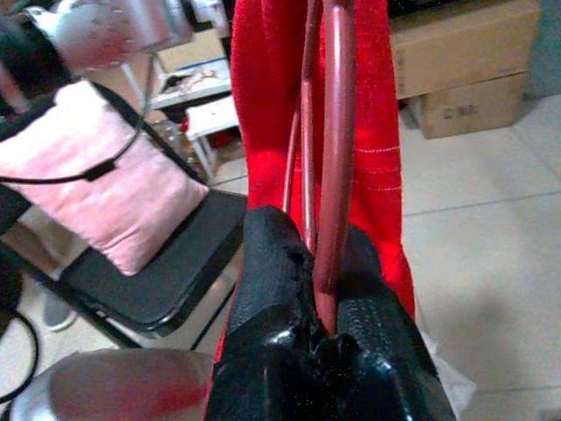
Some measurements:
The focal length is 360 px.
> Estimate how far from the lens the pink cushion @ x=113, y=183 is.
Somewhere near 30.0 in.
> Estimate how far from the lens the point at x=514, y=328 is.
Somewhere near 32.4 in.
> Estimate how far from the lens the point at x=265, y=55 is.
Somewhere near 5.5 in.
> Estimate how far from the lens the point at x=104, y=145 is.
Somewhere near 29.8 in.
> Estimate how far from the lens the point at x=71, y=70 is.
Somewhere near 10.5 in.
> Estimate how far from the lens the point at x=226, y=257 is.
Somewhere near 30.7 in.
